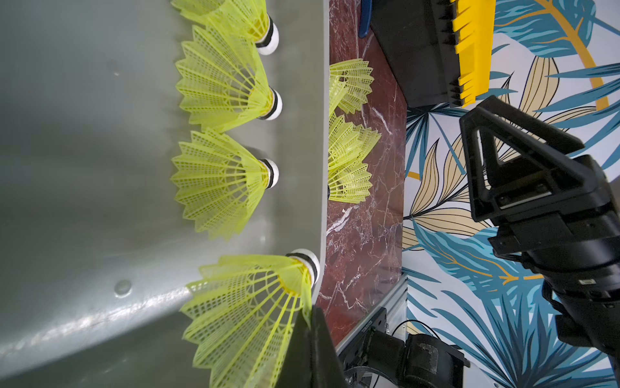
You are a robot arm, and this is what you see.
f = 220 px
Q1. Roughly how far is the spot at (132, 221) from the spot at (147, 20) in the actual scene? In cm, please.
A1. Around 11.5 cm, point to point.

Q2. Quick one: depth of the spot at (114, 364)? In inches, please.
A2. The spot at (114, 364) sits about 5.0 in away.

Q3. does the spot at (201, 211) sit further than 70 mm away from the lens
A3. Yep

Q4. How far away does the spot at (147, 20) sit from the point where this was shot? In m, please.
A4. Somewhere near 0.132 m.

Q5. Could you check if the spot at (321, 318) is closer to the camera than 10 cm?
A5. Yep

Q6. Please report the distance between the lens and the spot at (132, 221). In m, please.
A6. Approximately 0.131 m.

